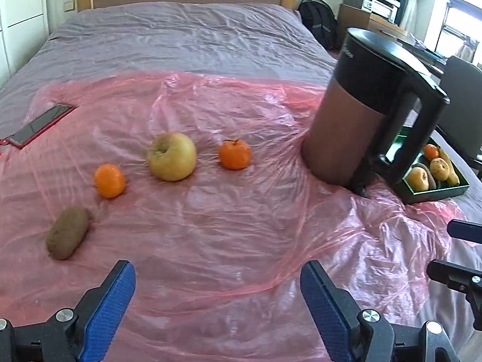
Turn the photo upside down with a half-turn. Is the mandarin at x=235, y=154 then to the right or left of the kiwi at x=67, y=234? left
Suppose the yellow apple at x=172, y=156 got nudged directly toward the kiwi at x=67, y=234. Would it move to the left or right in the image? left
